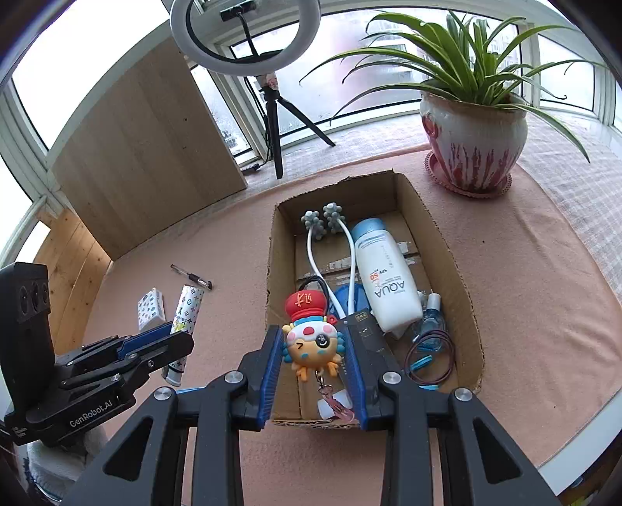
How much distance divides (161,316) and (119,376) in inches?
11.10

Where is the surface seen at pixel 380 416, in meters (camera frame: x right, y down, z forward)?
(0.021, 0.046, 0.063)

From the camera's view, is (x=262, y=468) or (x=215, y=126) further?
(x=215, y=126)

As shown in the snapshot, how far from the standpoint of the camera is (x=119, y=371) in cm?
9.7

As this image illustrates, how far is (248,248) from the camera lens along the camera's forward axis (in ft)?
1.211

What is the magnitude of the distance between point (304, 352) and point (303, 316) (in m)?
0.019

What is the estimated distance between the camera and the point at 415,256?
0.260 m

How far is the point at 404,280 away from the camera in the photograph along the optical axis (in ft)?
0.641

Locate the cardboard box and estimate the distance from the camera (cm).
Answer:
(463, 296), 16.5 cm

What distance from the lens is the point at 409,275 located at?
200mm

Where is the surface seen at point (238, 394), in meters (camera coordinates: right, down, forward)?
(-0.025, 0.042, 0.070)

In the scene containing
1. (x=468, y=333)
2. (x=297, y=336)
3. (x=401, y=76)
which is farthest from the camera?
(x=401, y=76)

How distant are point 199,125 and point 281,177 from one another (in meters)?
0.210

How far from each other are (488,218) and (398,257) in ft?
0.553

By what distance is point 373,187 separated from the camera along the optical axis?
0.937 feet

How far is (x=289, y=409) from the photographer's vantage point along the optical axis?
0.186 metres

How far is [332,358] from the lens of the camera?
0.104 metres

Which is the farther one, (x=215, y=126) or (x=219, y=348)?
(x=215, y=126)
